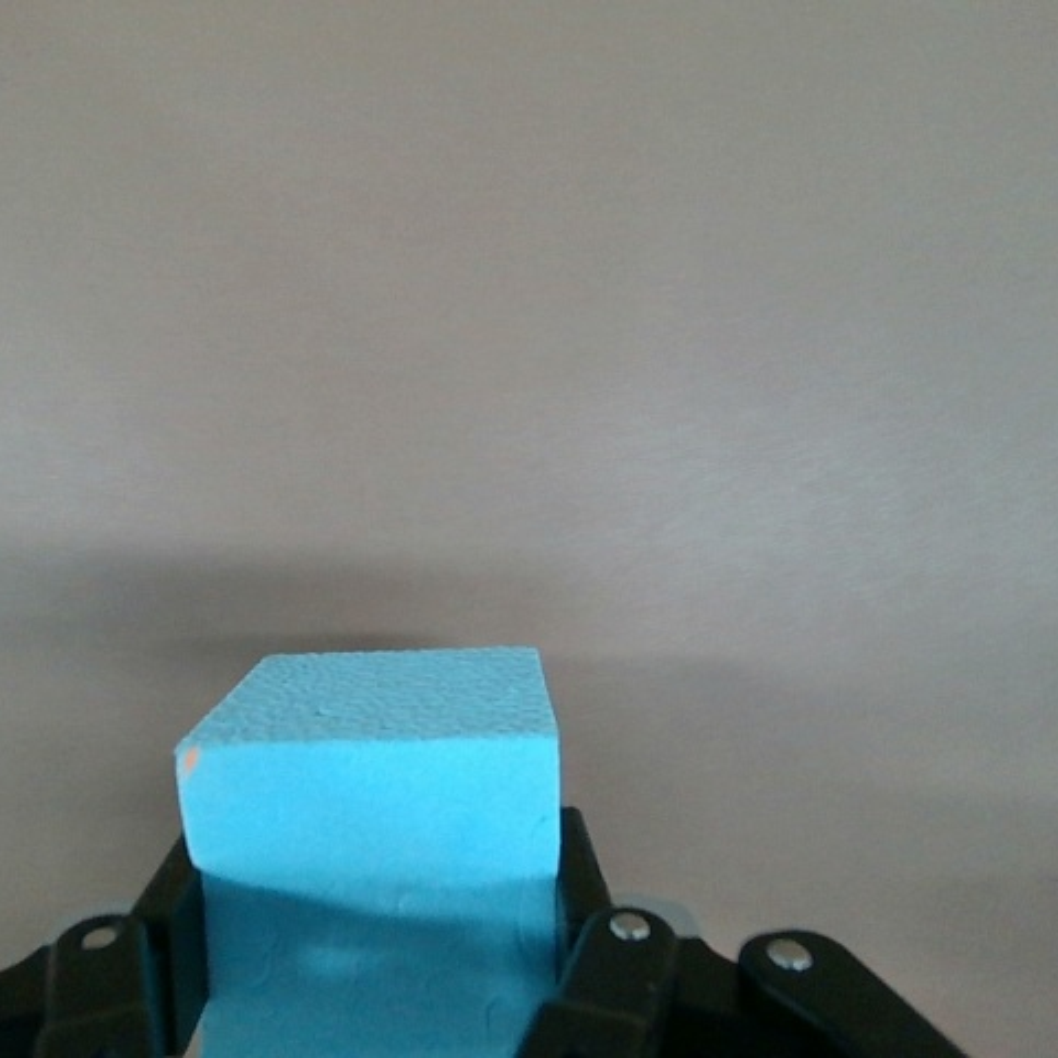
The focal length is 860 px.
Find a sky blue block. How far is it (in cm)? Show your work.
Position in the image: (373, 794)
Opposite edges: (190, 853), (558, 853)
Size in pixels = 558 - 190 = 368 px
Real size ≈ 5.7 cm
Distance from the camera = focal length · real size / size in pixels = 860 · 5.7 / 368 = 13.3 cm
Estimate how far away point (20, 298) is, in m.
0.270
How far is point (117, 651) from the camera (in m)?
0.266
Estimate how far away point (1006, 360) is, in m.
0.246
